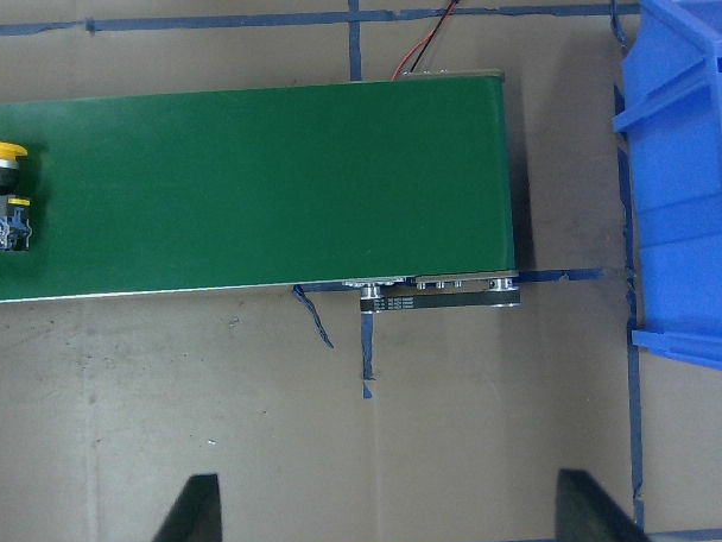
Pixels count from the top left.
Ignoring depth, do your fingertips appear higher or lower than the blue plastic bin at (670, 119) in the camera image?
lower
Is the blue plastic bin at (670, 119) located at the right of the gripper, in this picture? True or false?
true
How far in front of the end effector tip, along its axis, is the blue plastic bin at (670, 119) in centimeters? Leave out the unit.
28.3
